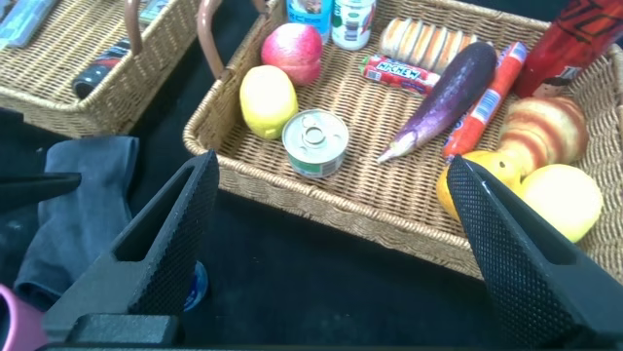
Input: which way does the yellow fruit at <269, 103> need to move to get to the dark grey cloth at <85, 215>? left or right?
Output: Left
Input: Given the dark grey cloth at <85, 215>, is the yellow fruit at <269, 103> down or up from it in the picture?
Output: Up
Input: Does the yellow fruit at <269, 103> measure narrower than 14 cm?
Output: Yes
